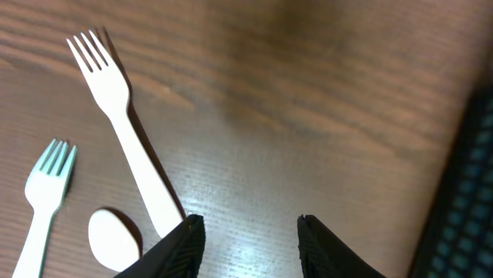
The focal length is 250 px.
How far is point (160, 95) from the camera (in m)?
0.18
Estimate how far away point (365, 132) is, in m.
0.20
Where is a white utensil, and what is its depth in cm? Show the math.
Position in the image: (113, 244)
Edge pixels: (93, 253), (126, 228)
Size in pixels = √((126 − 93)² + (253 − 228)²) = 41 px
Real size ≈ 3.5 cm
Distance from the camera = focal length × real size / size in pixels = 250 × 3.5 / 41 = 21.3 cm
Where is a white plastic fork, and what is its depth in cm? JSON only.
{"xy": [103, 76], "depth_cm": 17.9}
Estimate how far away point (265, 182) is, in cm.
19.8
